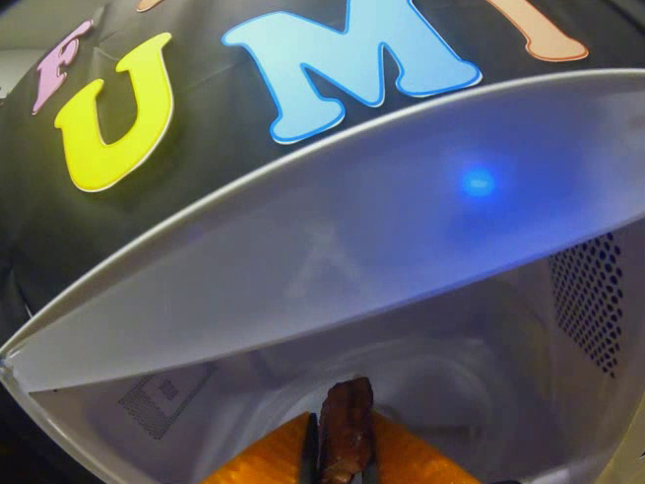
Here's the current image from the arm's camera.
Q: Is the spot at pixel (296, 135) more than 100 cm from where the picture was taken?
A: No
